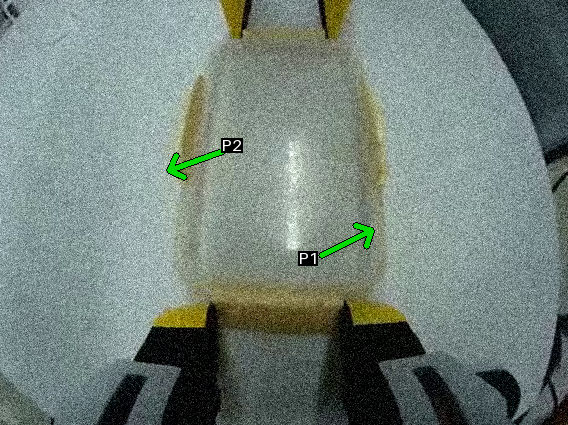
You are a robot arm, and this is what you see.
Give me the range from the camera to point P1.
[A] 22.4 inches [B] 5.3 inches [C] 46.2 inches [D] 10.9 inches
B

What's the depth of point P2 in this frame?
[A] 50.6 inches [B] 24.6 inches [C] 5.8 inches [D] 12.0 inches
C

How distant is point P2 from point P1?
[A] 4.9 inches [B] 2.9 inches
A

